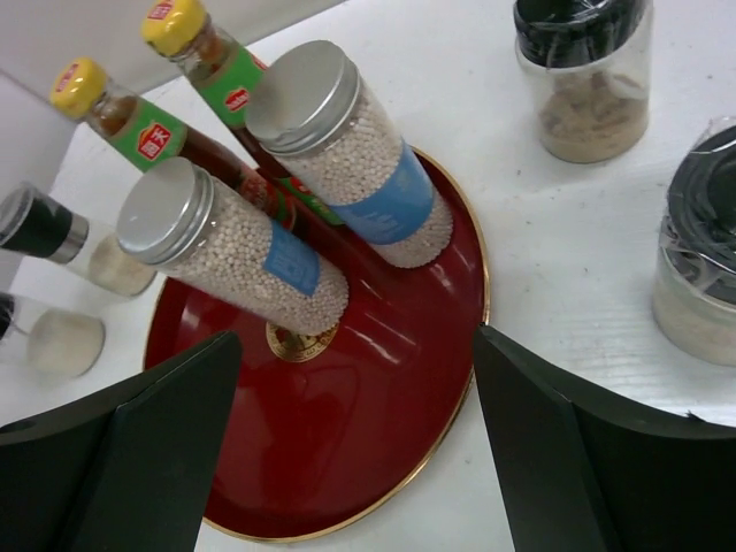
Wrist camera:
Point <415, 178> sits 25.8 cm from the camera.
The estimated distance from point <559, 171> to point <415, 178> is 10.8 cm.
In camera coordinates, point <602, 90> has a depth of 23.3 cm.
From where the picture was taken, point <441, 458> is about 26.6 cm away.
